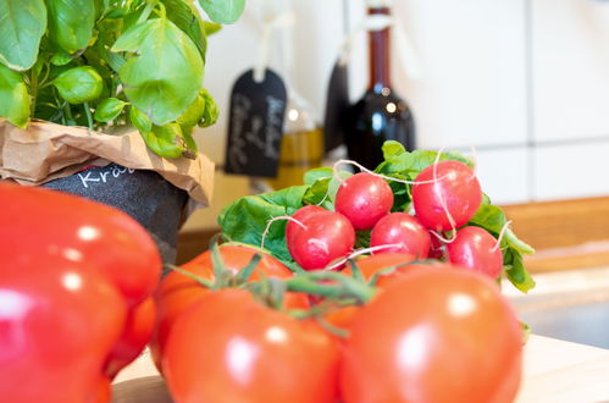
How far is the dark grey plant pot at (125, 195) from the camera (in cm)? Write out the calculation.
Edges: (46, 182), (174, 263)
True size ≈ 10.2 cm
Size in pixels = √((174 - 46)² + (263 - 182)²) = 151 px
Focal length ≈ 760 px
Depth = focal length · true size / size in pixels = 760 · 10.2 / 151 = 51.3 cm
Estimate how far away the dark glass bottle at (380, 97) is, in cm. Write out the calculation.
Edges: (374, 6), (374, 169)
True size ≈ 20.6 cm
Size in pixels = 169 - 6 = 163 px
Depth = focal length · true size / size in pixels = 760 · 20.6 / 163 = 96.0 cm
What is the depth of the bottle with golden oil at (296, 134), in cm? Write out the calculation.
Edges: (296, 92), (274, 189)
True size ≈ 13.0 cm
Size in pixels = √((296 - 274)² + (189 - 92)²) = 99 px
Depth = focal length · true size / size in pixels = 760 · 13.0 / 99 = 99.8 cm
